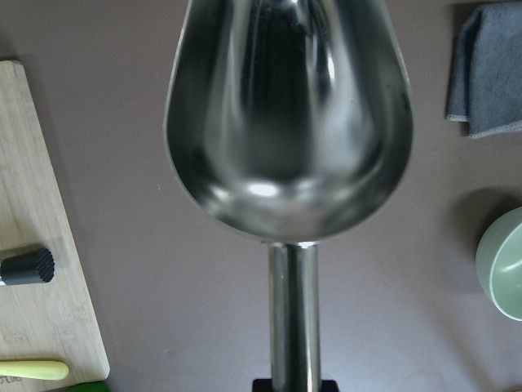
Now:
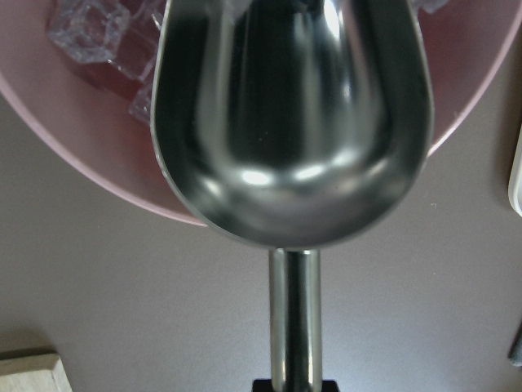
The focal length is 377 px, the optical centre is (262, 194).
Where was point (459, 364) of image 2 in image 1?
hidden
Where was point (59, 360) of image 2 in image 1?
[21, 65]
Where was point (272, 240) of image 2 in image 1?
moved
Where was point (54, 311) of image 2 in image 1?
[17, 17]
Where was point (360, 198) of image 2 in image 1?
moved
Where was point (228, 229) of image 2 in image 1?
moved
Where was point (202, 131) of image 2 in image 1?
moved
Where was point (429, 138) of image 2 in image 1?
moved
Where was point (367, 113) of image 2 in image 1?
moved
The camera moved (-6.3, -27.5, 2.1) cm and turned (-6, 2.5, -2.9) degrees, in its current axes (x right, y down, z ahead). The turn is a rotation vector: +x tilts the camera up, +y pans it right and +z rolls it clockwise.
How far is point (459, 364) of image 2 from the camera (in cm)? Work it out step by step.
Same point in image 1: hidden, so can't triangulate
Depth by eye ≈ 36.1 cm
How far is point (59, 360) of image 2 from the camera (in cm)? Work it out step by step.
Same point in image 1: (21, 65)
Lens distortion: small
Corrected for the turn = (21, 65) rotated by (6, -2.5, 2.9) degrees = (-6, 1)
Disparity in y = 1 - 360 = -359 px
Pixels from centre = 1 - 194 = -193 px
Depth = (focal length * move down - pixels from centre * move ahead) / disparity = (377 * (-27.5) - (-193) * 2.1) / (-359) = (-10367.5 - (-405.3)) / (-359) = -9962.2 / (-359) = 27.7 cm
